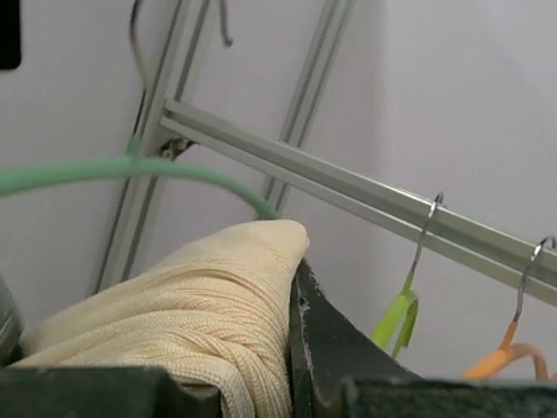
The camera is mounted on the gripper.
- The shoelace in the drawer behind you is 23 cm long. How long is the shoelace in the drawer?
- 23 cm
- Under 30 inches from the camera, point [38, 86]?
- Yes.
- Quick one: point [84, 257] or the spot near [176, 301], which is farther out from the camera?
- Point [84, 257].
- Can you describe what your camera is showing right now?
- I'm looking up at a metal frame with a rail in front of a plain, pale wall, and colourful hangers are hooked on the rail. In the foreground, a piece of ribbed fabric is bunched up close to my camera, beside a hanger that reaches in from the left. Dark parts, probably of my gripper, show along the bottom edge.
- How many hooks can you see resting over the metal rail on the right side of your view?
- Two hooks.
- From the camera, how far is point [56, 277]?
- 24.0 inches.
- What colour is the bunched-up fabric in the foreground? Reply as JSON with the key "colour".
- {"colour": "cream"}
